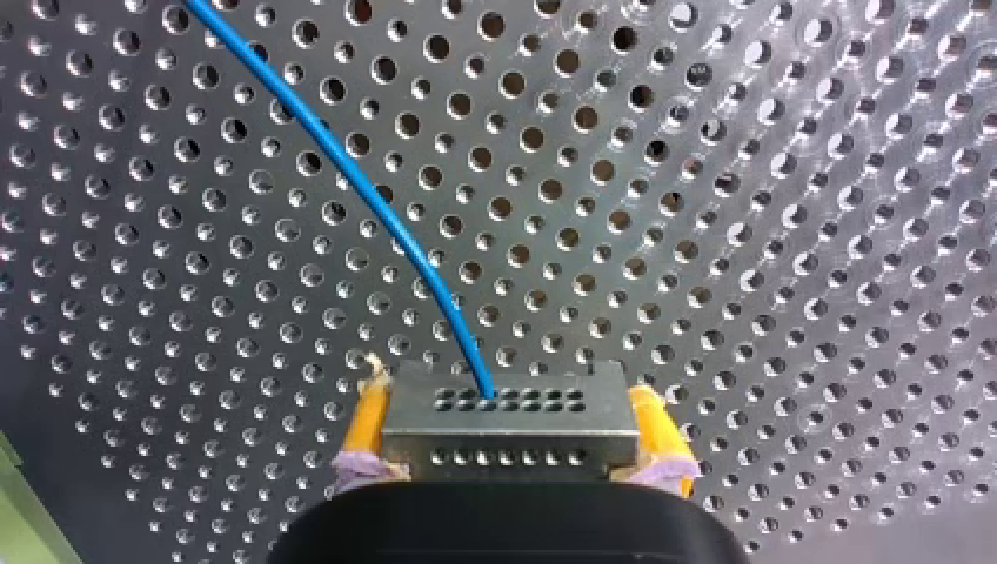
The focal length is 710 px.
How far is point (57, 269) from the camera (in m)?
0.284
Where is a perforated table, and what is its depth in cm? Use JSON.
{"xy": [765, 236], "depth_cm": 26.4}
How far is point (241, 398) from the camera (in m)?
0.305
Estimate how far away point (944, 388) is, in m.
0.288
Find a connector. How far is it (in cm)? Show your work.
Location: (506, 438)
Endpoints: (384, 421), (633, 421)
Size in the image = 633 - 384 = 249 px
True size ≈ 4.0 cm
Depth = focal length * true size / size in the image = 710 * 4.0 / 249 = 11.4 cm
